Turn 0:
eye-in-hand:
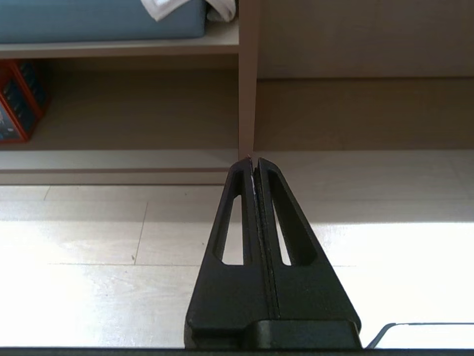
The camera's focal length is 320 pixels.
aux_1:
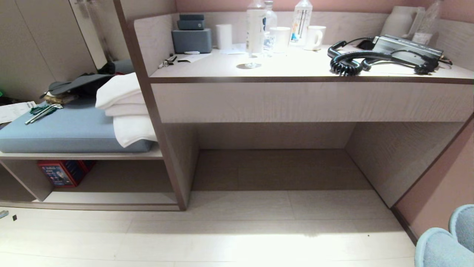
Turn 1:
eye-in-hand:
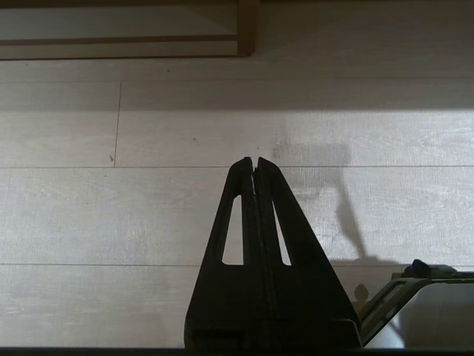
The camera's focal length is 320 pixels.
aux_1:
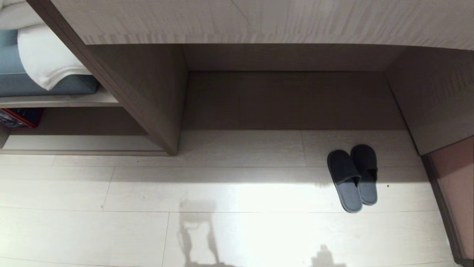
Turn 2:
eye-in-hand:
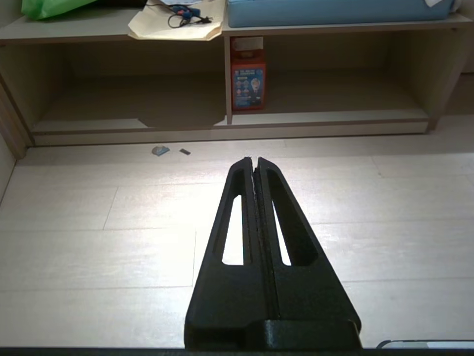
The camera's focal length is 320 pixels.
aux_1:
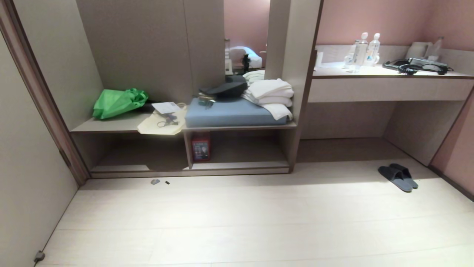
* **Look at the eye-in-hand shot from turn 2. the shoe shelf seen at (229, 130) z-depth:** 125.2 cm
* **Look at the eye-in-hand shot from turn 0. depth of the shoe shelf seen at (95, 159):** 90.3 cm
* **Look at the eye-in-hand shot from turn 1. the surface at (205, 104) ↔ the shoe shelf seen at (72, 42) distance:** 30.0 cm
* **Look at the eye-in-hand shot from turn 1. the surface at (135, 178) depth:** 65.2 cm
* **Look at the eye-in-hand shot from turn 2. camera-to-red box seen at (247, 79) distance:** 123.2 cm
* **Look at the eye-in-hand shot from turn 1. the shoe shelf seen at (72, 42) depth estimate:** 64.3 cm
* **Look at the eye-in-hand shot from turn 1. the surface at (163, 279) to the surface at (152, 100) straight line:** 37.2 cm
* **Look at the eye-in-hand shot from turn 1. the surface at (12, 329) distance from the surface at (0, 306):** 5.1 cm
